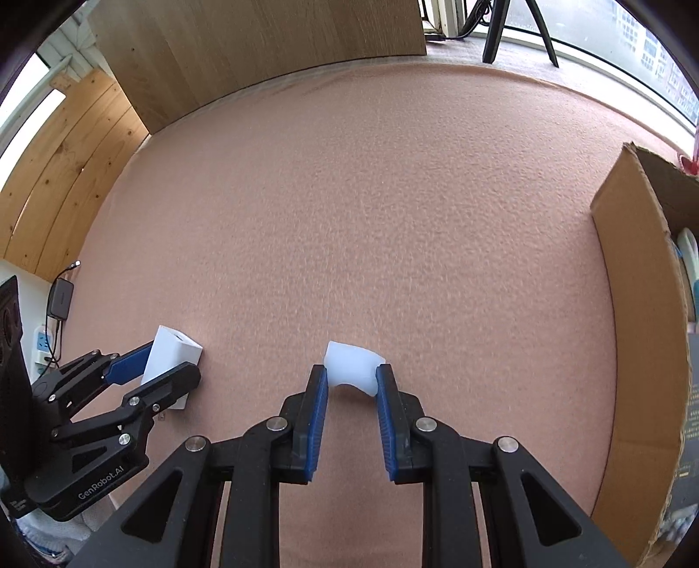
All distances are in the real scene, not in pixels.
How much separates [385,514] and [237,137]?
0.350 meters

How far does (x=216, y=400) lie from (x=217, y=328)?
0.047 metres

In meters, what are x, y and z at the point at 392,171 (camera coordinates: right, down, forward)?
(0.028, -0.090, 0.167)

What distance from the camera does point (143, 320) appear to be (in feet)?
0.619

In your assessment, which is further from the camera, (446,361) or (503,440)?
(446,361)

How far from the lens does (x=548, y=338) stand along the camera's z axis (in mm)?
112

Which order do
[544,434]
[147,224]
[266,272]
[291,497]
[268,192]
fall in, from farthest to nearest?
[147,224]
[268,192]
[266,272]
[291,497]
[544,434]

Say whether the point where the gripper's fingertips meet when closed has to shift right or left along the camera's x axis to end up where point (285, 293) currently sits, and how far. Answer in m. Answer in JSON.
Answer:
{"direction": "left", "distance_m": 0.040}

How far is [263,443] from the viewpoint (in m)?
0.066

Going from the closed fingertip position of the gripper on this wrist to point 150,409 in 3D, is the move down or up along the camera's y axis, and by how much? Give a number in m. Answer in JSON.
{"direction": "down", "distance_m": 0.020}

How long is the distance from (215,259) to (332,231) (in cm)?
9.4

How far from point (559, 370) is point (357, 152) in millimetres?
196

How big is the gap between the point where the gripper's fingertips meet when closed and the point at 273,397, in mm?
48

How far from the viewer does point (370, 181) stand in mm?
168

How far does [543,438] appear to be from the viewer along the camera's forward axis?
9.7 cm

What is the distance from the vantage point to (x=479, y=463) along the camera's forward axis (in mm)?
61

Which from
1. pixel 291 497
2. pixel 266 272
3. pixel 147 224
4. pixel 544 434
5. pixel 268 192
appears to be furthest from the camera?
pixel 147 224

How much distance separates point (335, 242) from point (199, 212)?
0.147 meters

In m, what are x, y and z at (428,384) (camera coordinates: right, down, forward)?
(0.037, 0.039, 0.122)

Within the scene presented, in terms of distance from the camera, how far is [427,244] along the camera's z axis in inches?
5.68

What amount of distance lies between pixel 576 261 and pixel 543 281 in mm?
31

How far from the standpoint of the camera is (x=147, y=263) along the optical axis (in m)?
0.211

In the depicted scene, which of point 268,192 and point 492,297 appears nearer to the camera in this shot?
point 492,297

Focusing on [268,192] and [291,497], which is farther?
[268,192]

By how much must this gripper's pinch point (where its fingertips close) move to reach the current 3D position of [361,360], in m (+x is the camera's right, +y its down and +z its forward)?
(0.004, -0.010, -0.008)

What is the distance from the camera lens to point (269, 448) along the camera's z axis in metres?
0.064

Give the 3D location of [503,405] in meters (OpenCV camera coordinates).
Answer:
(0.074, 0.050, 0.109)
